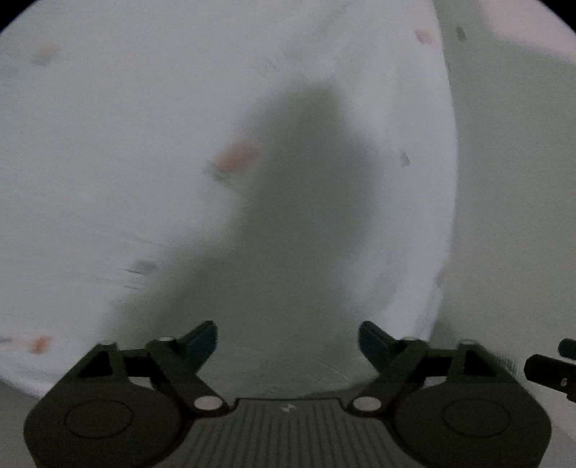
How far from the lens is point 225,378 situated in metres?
0.281

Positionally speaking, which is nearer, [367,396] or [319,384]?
[367,396]

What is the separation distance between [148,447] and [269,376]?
27.6 cm

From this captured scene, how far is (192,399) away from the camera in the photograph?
6.0 centimetres

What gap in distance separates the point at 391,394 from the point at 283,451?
33 mm

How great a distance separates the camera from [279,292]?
277mm

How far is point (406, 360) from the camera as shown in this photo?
0.081 meters

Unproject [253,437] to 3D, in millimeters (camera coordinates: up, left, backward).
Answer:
(-40, 8, -49)

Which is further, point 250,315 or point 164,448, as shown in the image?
point 250,315

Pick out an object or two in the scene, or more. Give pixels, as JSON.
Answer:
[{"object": "white garment", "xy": [151, 151]}]

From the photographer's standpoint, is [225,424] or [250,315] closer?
[225,424]

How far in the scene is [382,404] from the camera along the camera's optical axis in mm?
58

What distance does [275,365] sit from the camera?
0.296 meters

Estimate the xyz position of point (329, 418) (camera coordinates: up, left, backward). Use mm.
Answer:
(-38, -9, -55)

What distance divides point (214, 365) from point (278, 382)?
3.25 inches

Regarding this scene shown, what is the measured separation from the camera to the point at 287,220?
10.27 inches

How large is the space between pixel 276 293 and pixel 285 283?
14 millimetres

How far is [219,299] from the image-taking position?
10.13 inches
